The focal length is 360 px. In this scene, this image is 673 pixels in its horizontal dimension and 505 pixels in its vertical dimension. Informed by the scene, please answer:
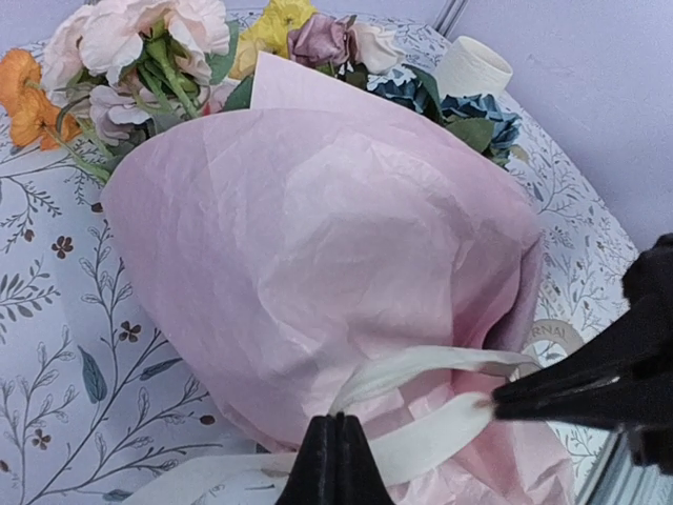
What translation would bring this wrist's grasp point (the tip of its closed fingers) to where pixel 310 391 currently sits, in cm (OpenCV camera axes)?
(-0.8, -0.3, 2.1)

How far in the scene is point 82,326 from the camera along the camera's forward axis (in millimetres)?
175

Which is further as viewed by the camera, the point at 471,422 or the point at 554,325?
the point at 554,325

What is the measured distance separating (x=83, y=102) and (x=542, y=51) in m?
0.737

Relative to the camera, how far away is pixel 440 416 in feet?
0.416

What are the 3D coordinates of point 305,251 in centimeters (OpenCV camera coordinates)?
(-1.0, 0.1, 12.7)

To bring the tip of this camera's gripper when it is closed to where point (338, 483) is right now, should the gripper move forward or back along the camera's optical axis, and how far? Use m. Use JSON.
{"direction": "back", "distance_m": 0.030}

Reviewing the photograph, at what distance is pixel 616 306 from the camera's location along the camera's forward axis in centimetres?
36.2

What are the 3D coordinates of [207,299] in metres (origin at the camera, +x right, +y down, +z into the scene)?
(-0.045, 0.018, 0.123)

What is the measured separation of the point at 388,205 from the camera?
15.0 cm

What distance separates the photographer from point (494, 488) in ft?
0.446

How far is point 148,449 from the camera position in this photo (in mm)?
155

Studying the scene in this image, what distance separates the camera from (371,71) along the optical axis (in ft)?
0.770

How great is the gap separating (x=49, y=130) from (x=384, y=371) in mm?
297

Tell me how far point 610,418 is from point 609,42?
26.43 inches

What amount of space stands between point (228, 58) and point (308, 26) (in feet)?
0.196

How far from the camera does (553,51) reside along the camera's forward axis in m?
0.527

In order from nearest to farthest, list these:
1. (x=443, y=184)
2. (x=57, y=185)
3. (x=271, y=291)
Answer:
(x=271, y=291)
(x=443, y=184)
(x=57, y=185)

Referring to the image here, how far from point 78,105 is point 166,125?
0.079 m

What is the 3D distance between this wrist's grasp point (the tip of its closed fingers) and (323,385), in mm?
24

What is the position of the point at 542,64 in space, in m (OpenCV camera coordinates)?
(0.409, -0.359, 0.558)

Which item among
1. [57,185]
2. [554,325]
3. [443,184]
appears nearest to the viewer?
[443,184]

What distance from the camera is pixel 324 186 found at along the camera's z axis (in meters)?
0.137

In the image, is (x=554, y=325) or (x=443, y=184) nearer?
(x=443, y=184)

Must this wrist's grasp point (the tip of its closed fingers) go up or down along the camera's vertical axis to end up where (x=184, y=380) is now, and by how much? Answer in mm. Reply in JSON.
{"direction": "down", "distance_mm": 23}

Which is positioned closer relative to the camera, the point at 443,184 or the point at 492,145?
the point at 443,184
